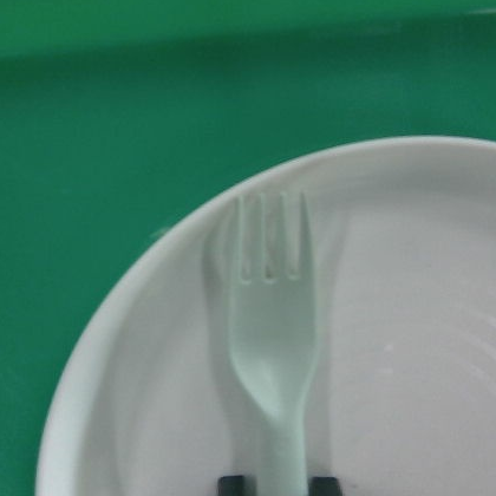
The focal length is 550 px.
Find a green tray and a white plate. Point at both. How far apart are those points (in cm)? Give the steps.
Green tray: at (112, 26), depth ≈ 13.2 cm
White plate: at (469, 377), depth ≈ 14.8 cm
Gap across the image ≈ 12.8 cm
Depth gap = 14.8 - 13.2 = 1.6 cm
Total distance = √(gap across the image² + depth gap²) = √(12.8² + 1.6²) = 12.9 cm
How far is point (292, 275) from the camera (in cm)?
14.1
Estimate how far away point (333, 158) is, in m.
0.138
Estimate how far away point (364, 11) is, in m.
0.138
